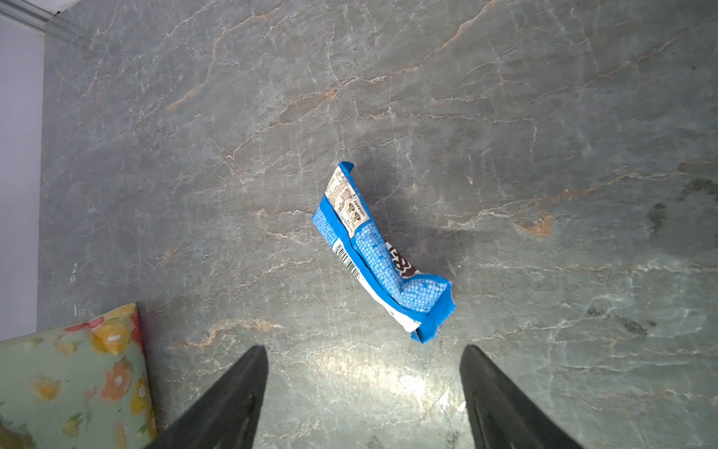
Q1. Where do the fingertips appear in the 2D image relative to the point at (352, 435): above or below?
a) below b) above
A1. b) above

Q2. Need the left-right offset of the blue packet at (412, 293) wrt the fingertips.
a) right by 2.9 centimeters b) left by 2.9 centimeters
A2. a) right by 2.9 centimeters

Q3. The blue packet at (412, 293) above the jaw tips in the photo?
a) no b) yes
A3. b) yes

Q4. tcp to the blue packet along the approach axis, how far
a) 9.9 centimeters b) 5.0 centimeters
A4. b) 5.0 centimeters

